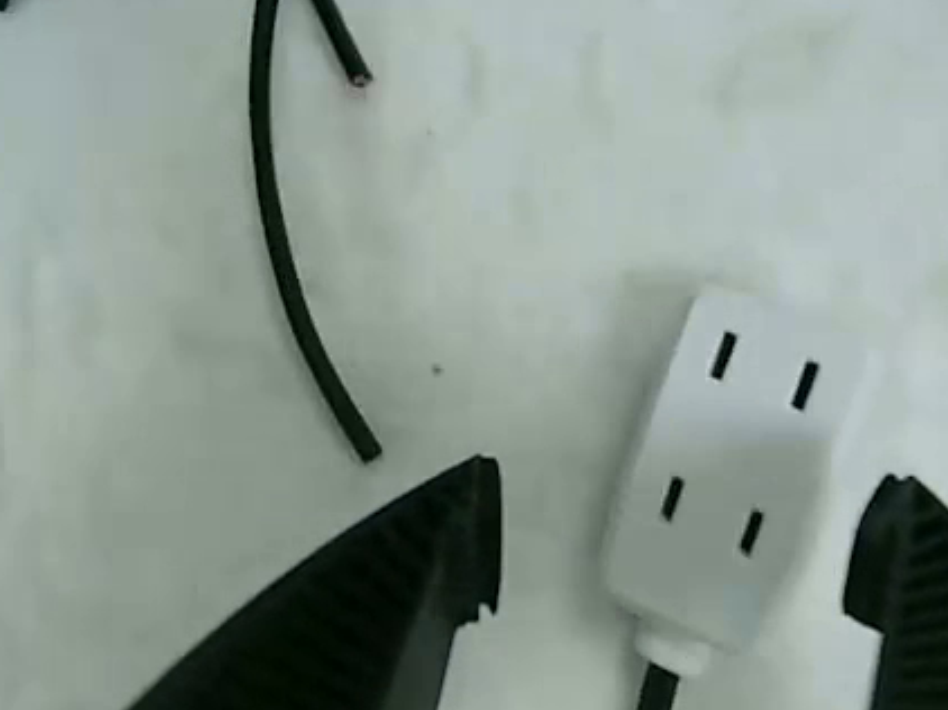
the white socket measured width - 26 mm.
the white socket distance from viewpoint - 144 mm.
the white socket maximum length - 58 mm.
